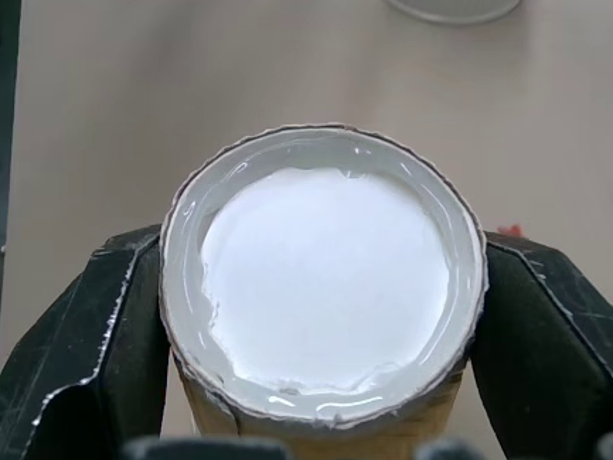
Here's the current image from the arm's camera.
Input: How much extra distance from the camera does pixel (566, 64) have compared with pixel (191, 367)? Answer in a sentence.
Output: The camera's distance to pixel (566, 64) is greater than its distance to pixel (191, 367) by 16.7 cm.
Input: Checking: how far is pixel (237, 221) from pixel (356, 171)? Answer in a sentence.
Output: Pixel (356, 171) lies at a distance from pixel (237, 221) of about 2.2 cm.
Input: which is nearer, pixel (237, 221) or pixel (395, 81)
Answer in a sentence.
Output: Comparing how far pixel (237, 221) and pixel (395, 81) are from the camera, the nearer is pixel (237, 221).
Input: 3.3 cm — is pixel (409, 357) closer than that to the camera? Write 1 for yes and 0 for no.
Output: 0
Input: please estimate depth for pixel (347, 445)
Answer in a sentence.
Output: Pixel (347, 445) is at a depth of 7.7 cm.
